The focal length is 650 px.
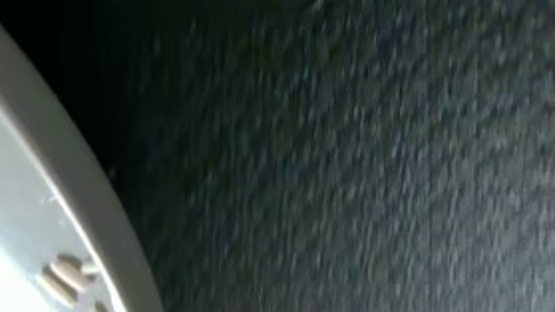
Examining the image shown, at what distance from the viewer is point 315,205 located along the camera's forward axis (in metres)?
0.107

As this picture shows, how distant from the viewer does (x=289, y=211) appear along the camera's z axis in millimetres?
108

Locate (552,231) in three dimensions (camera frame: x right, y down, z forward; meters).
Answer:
(0.041, 0.012, 0.105)

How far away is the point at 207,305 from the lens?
0.392 ft

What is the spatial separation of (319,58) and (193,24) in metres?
0.019

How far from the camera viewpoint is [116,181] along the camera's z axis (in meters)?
0.108

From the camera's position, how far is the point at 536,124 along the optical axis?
0.317 ft

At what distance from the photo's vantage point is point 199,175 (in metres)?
0.106

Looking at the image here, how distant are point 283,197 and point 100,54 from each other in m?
0.037

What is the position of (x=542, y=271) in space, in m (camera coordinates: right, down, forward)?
(0.042, 0.019, 0.109)

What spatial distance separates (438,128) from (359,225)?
0.021 m

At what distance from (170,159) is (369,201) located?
0.033 metres

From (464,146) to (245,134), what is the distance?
32mm

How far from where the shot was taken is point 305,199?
0.348 feet

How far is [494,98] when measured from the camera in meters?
0.095

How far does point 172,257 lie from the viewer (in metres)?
0.115

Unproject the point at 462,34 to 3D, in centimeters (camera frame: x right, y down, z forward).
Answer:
(2.4, -1.6, 9.1)
